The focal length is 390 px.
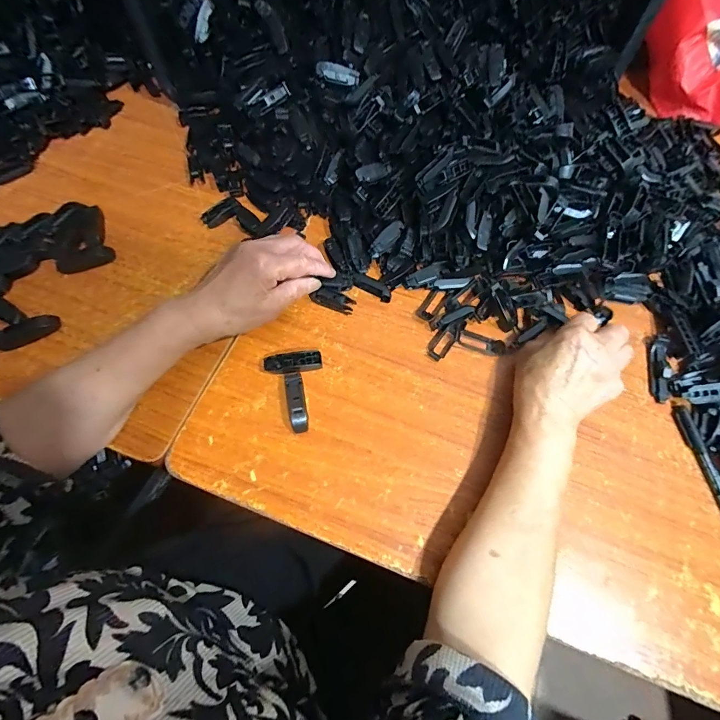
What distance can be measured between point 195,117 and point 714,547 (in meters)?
0.761

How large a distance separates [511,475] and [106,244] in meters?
0.493

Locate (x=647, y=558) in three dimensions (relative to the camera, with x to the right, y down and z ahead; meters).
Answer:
(0.251, 0.173, 0.338)

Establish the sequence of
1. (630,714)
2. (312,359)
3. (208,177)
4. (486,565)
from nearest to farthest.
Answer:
(486,565) → (312,359) → (208,177) → (630,714)

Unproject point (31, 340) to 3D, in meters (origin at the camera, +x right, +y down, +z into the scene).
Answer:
(-0.331, -0.021, 0.399)

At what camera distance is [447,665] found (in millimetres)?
260

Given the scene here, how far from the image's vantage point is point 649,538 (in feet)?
1.131

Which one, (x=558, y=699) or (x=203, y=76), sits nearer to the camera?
(x=203, y=76)

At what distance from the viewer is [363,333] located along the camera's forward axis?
0.416m

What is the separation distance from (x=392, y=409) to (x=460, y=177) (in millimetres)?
271

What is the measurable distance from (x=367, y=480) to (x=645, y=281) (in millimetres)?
385

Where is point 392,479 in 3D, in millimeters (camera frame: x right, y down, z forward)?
(30, 108, 358)

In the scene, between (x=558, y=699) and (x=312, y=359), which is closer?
(x=312, y=359)

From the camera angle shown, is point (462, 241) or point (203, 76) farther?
point (203, 76)

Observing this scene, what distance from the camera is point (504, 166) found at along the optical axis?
42.2cm

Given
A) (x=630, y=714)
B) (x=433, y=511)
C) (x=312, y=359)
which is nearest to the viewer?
(x=433, y=511)

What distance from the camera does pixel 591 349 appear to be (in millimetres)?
342

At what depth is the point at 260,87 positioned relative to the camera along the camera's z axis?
46.7cm

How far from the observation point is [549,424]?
334 millimetres

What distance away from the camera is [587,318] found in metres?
0.368

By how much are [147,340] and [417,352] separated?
0.257 metres

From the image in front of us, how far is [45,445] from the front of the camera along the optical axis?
326 mm

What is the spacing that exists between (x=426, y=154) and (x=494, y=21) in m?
0.187
